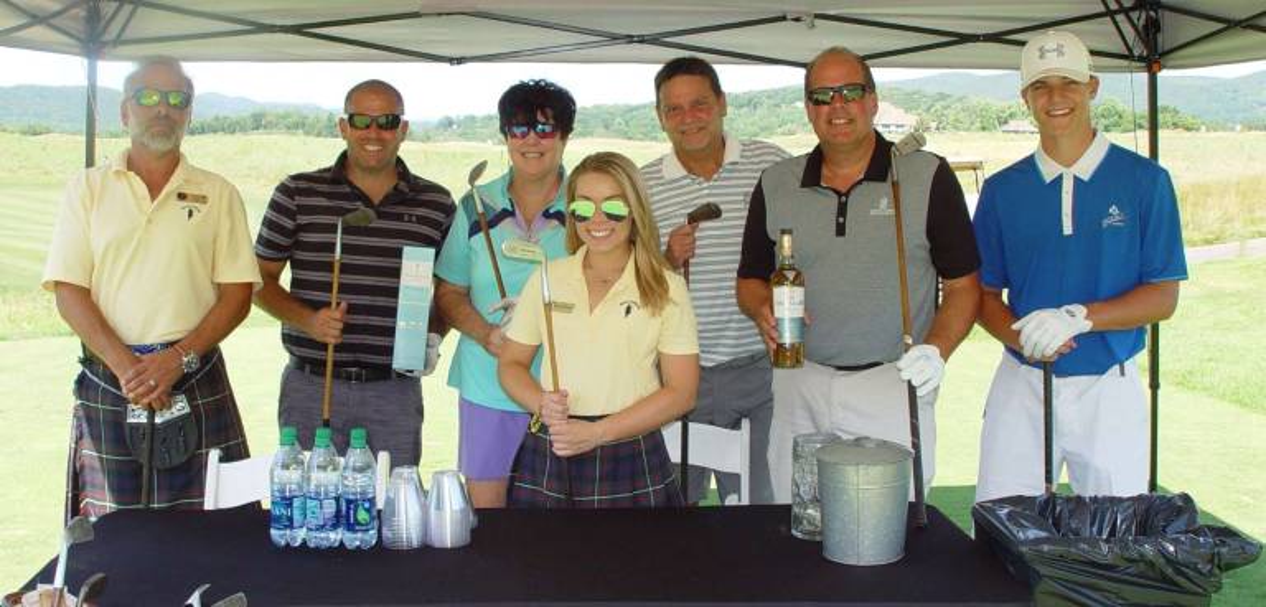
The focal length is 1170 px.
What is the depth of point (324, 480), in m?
2.158
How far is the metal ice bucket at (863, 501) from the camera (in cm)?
206.4
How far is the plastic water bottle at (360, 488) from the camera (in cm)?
215.6
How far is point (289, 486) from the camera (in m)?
2.172
